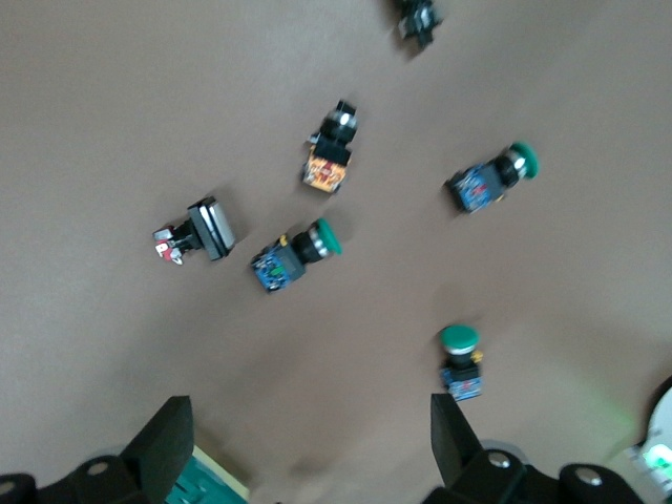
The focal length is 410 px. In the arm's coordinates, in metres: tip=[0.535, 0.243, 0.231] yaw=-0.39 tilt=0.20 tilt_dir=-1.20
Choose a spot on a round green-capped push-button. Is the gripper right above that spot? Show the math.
Round green-capped push-button: at (294, 254)
Where the gripper would land: (290, 261)
Offset right in the picture ~ 0.004 m
Offset up in the picture ~ 0.006 m
Picture right, in the arm's axes = (cos(yaw), sin(yaw)) = (cos(-0.39), sin(-0.39)) = (0.925, -0.380)
Picture up, in the arm's axes = (-sin(yaw), cos(yaw)) = (0.380, 0.925)
Move = offset right * picture right + offset up * picture up = 0.004 * (0.925, -0.380) + 0.006 * (0.380, 0.925) = (0.006, 0.004) m
Target = tip + move = (0.535, 0.243) + (0.006, 0.004) = (0.541, 0.247) m
Length of the move = sqrt(0.006**2 + 0.004**2) = 0.007 m
Lined up (within 0.02 m)? 0.007 < 0.02, so yes
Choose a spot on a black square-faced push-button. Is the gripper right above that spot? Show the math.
Black square-faced push-button: at (197, 231)
Where the gripper would land: (290, 261)
Offset right in the picture ~ -0.076 m
Offset up in the picture ~ 0.032 m
Picture right, in the arm's axes = (cos(yaw), sin(yaw)) = (cos(-0.39), sin(-0.39)) = (0.925, -0.380)
Picture up, in the arm's axes = (-sin(yaw), cos(yaw)) = (0.380, 0.925)
Move = offset right * picture right + offset up * picture up = -0.076 * (0.925, -0.380) + 0.032 * (0.380, 0.925) = (-0.058, 0.058) m
Target = tip + move = (0.535, 0.243) + (-0.058, 0.058) = (0.477, 0.301) m
Length of the move = sqrt((-0.058)**2 + 0.058**2) = 0.082 m
Lined up (within 0.02 m)? 0.082 >= 0.02, so no
